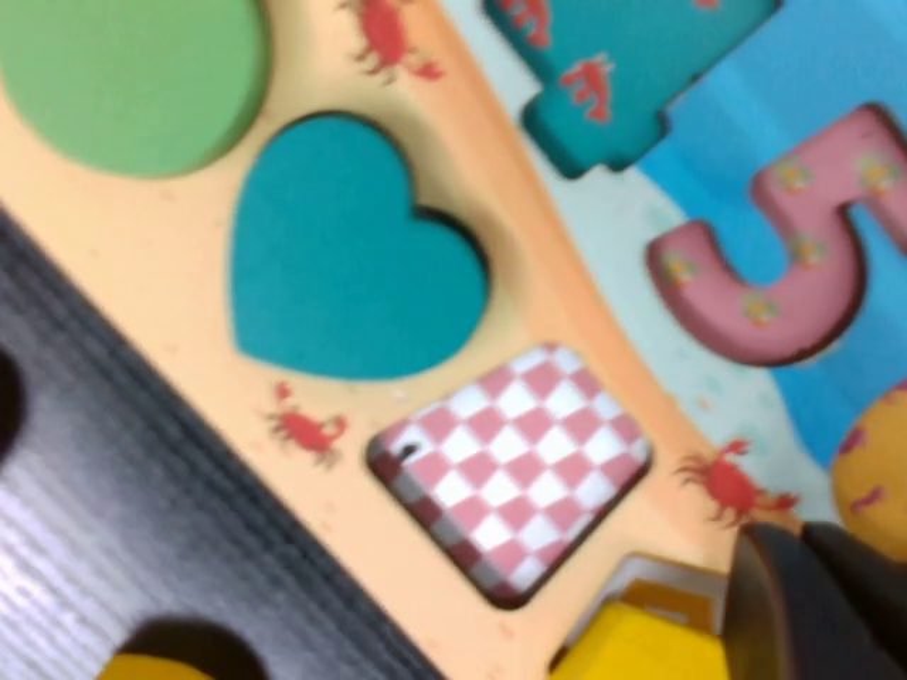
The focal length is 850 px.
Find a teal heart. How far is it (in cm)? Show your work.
Pixel: (357, 286)
Edge pixels: (359, 119), (359, 378)
Size in pixels = 378 − 119 = 259 px
True size ≈ 3.4 cm
Distance from the camera = focal length × true size ÷ size in pixels = 850 × 3.4 ÷ 259 = 11.2 cm
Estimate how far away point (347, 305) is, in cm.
11.5
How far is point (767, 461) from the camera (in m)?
0.123
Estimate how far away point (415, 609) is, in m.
0.130
